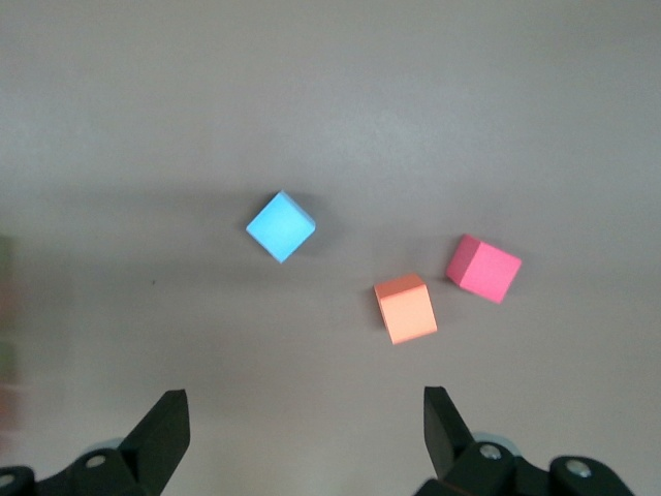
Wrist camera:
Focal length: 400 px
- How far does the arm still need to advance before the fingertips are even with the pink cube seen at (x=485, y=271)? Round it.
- 33 cm
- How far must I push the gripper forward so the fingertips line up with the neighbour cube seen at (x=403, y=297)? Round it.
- 33 cm
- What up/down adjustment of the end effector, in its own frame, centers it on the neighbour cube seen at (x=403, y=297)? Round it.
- down by 4 cm
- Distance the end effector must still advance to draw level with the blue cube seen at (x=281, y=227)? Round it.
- 32 cm
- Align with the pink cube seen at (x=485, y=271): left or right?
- right
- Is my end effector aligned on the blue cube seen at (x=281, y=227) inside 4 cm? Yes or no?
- no
